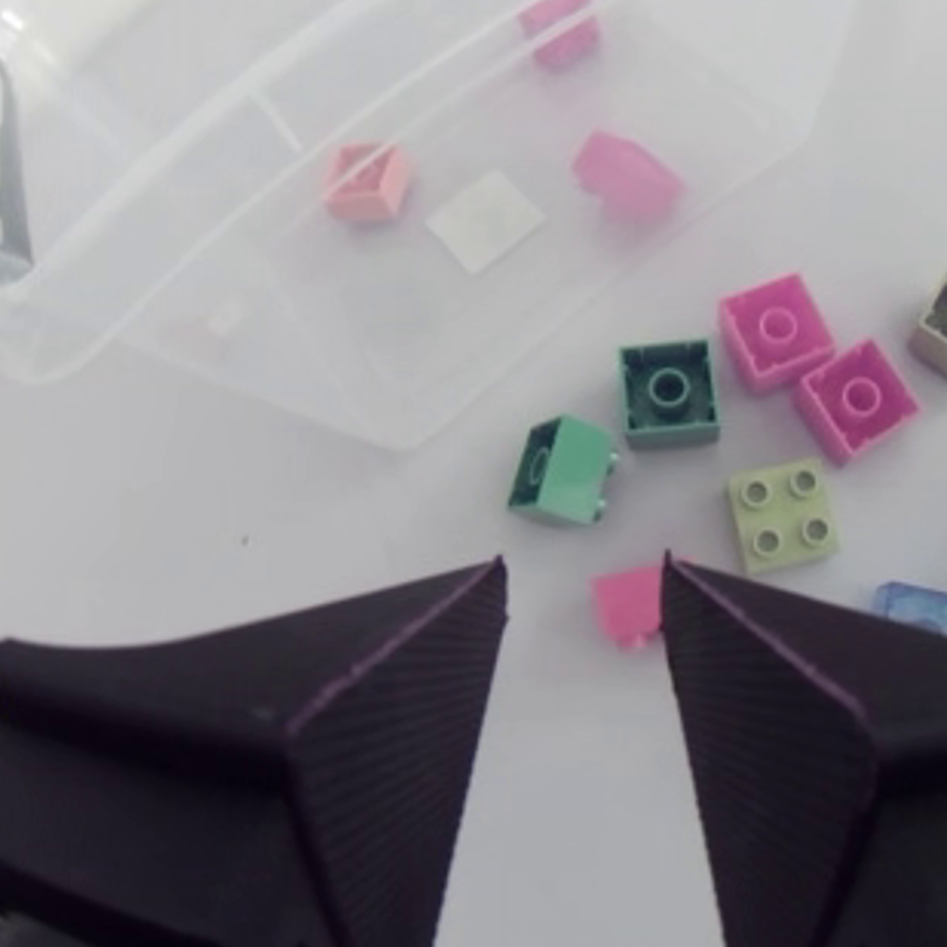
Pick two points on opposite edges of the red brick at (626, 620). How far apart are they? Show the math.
Physical size ≈ 2.3 cm
Edges: (626, 571), (626, 648)
Apparent size = 648 − 571 = 77 px
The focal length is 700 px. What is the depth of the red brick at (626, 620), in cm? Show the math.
Distance = focal length × physical size ÷ apparent size = 700 × 2.3 ÷ 77 = 20.9 cm
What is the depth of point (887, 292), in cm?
24.9
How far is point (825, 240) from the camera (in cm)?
26.1
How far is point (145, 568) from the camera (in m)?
0.259
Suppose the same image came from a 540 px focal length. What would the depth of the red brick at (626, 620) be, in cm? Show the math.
Distance = focal length × physical size ÷ apparent size = 540 × 2.3 ÷ 77 = 16.1 cm
